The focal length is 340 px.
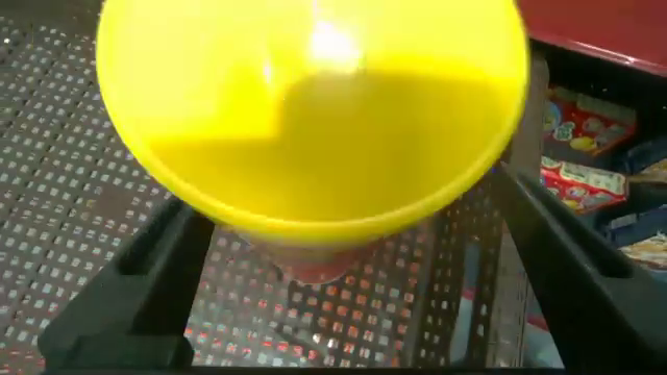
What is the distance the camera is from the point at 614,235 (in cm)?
50.3

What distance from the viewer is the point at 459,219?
0.242 meters

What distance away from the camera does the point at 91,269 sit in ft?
0.806

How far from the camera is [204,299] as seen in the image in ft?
0.794
